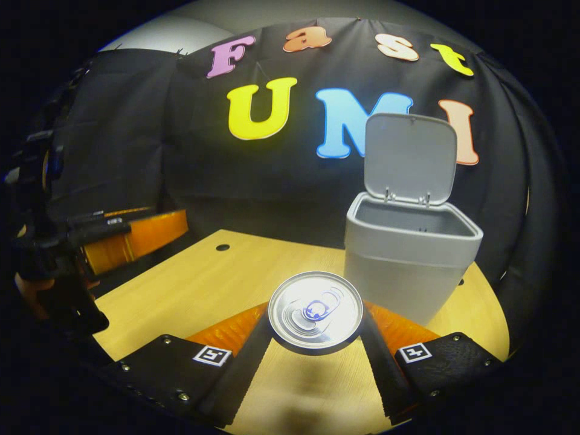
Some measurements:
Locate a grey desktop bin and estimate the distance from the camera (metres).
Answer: x=411, y=266, 0.206 metres
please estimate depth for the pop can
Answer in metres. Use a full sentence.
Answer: From the lens, the pop can is about 0.112 metres away.
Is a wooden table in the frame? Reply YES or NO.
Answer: YES
